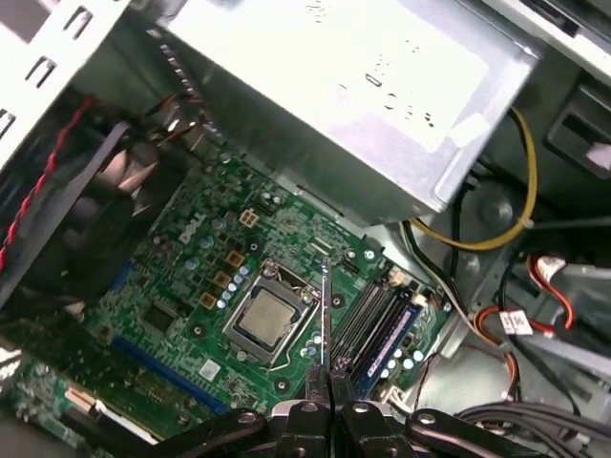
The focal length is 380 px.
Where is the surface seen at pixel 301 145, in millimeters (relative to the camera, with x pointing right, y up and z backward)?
(-1, 43, -182)

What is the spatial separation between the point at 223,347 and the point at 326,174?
158 mm

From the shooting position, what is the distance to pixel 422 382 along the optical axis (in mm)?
289

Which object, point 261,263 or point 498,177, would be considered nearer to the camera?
point 261,263

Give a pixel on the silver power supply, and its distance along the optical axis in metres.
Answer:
[363,96], 0.149 metres

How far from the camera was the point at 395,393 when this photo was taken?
0.263m

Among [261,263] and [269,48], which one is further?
[261,263]

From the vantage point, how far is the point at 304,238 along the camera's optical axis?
28.8 centimetres

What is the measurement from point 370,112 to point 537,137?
0.458 feet

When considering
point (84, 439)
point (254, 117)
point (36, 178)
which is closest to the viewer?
point (36, 178)

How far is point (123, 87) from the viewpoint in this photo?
183mm

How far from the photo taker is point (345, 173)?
18.0 centimetres

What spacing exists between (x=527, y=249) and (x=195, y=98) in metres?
0.251

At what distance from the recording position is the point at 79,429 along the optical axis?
10.46 inches

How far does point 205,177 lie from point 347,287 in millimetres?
136

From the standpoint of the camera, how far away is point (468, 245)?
0.823 feet

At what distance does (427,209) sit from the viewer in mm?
154

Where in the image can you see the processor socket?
(266, 321)

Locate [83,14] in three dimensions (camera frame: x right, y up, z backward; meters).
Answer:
(-0.077, 0.076, -0.130)

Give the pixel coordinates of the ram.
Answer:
(325, 315)
